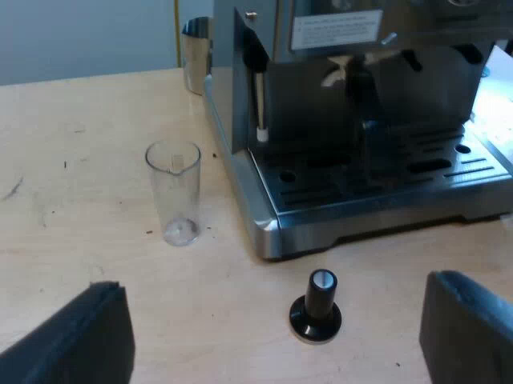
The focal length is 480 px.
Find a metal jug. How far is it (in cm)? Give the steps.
Position in the image: (195, 52)
Opposite edges: (196, 18), (196, 94)
Apparent size = 94 - 18 = 76 px
Actual size: about 10.6 cm
Depth = focal length * actual size / apparent size = 480 * 10.6 / 76 = 66.9 cm
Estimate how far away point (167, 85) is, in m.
0.75
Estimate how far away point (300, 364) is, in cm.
43.6
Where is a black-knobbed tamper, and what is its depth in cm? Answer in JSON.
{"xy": [317, 308], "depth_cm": 43.5}
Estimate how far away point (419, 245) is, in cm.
54.6
